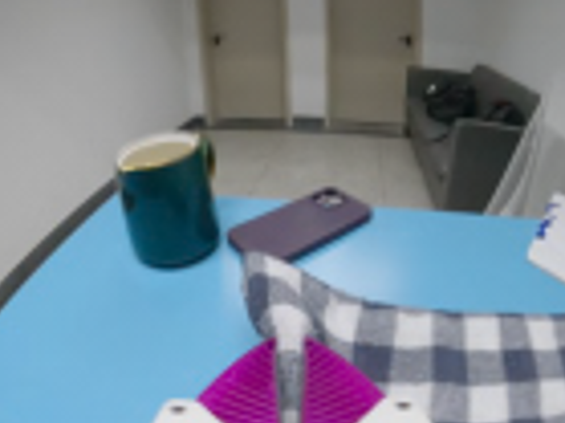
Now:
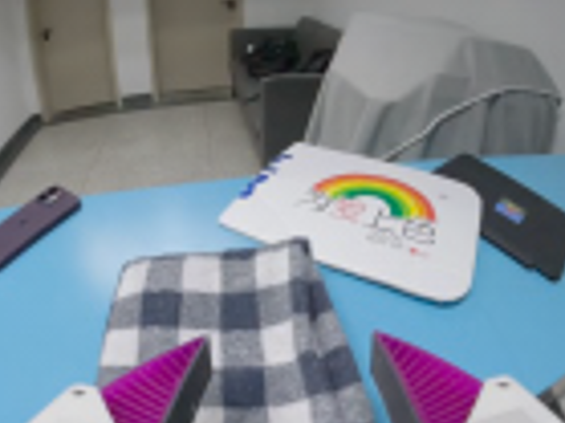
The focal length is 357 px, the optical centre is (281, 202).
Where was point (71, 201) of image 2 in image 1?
[361, 209]
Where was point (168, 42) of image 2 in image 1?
[344, 70]
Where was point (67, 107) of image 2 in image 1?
[233, 116]
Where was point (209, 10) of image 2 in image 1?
[385, 43]
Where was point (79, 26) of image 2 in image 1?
[253, 38]
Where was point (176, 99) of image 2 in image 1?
[347, 128]
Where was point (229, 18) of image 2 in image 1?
[406, 54]
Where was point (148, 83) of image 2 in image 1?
[322, 107]
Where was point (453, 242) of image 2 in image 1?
out of view
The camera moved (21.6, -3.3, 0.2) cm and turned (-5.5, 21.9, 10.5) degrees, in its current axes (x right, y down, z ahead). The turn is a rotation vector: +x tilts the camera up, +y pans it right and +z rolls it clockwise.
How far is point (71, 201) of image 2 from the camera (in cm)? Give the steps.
Same point in image 1: (361, 209)
Lens distortion: too large to triangulate
Depth ≈ 42.8 cm
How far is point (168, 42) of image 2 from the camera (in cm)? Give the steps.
Same point in image 1: (344, 70)
Lens distortion: too large to triangulate
Depth ≈ 326.6 cm
